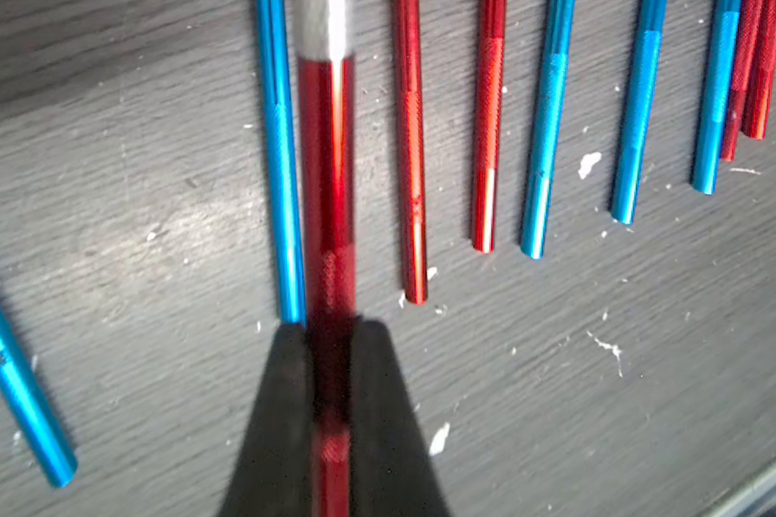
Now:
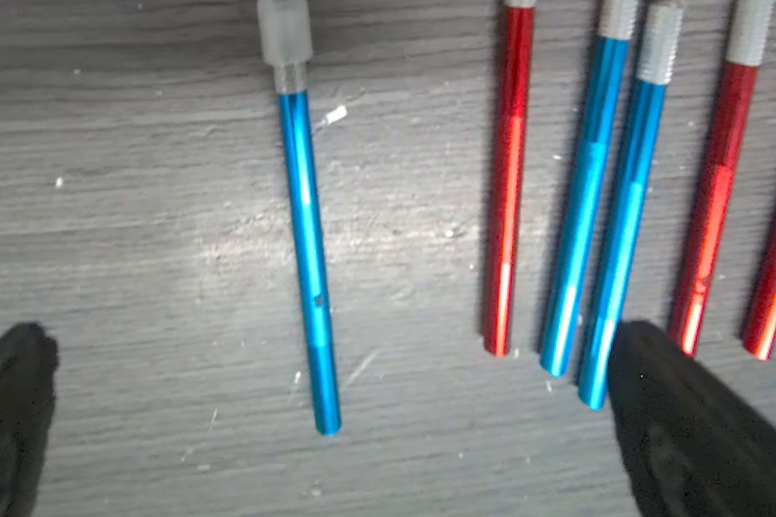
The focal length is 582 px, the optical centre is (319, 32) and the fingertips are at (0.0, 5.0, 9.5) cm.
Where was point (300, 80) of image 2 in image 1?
out of view
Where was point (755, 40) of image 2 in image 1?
out of view
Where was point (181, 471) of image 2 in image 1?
out of view
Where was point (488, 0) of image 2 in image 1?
out of view
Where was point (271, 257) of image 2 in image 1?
out of view
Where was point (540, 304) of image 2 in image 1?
[270, 272]
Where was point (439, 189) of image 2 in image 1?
[126, 195]
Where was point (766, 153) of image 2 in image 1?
[454, 65]
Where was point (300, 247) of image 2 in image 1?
out of view
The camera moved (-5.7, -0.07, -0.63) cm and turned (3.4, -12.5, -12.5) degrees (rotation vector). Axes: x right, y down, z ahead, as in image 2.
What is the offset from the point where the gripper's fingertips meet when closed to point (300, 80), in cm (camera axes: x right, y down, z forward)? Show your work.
Match in image 1: out of view, so can't triangulate
Estimated depth ≈ 14.0 cm
Right of the camera = (x − centre x) × depth / focal length = (300 − 319) × 14.0 / 582 = -0.5 cm
Down from the camera = (y − centre y) × depth / focal length = (80 − 32) × 14.0 / 582 = 1.2 cm
From the fingertips = (right, down, depth) − fingertips = (-0.5, 1.2, 14.0) − (0.0, 5.0, 9.5) = (-0.5, -3.8, 4.5) cm
Between the fingers? no
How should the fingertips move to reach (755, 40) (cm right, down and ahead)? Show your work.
Match in image 1: out of view, so can't triangulate
Estimated depth ≈ 15.6 cm
Right of the camera = (x − centre x) × depth / focal length = (755 − 319) × 15.6 / 582 = 11.7 cm
Down from the camera = (y − centre y) × depth / focal length = (40 − 32) × 15.6 / 582 = 0.2 cm
From the fingertips = (right, down, depth) − fingertips = (11.7, 0.2, 15.6) − (0.0, 5.0, 9.5) = (11.7, -4.8, 6.1) cm
Between the fingers? no
